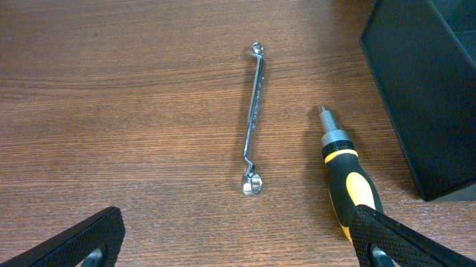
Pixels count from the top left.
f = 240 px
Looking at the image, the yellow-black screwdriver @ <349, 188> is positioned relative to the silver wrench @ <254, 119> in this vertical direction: down.
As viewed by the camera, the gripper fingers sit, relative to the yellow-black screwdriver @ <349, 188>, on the left.
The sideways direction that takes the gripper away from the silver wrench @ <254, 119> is left.
